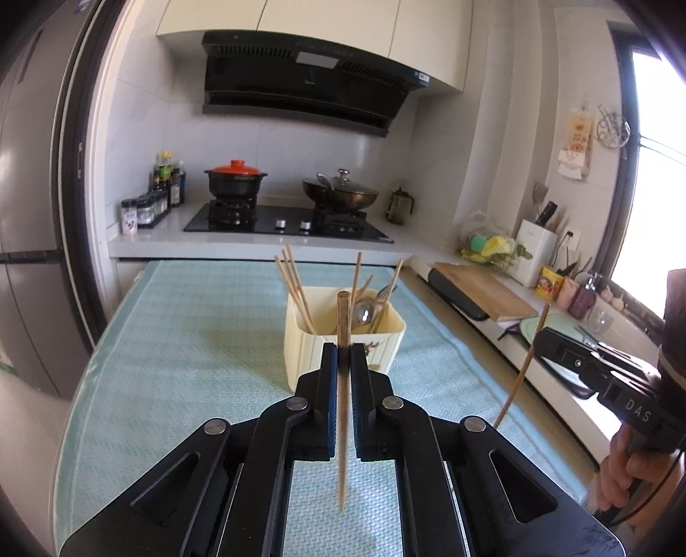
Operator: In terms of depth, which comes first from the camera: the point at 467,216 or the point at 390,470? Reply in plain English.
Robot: The point at 390,470, I think.
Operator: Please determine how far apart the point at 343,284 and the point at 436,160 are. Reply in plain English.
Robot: I get 80.4 cm.
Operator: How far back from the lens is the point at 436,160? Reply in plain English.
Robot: Somewhere near 108.4 cm.
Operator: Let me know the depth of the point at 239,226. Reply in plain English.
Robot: 84.8 cm.
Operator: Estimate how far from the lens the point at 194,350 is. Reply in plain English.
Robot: Roughly 40.4 cm from the viewpoint.
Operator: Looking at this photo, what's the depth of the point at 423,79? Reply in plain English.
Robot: Maybe 79.6 cm.
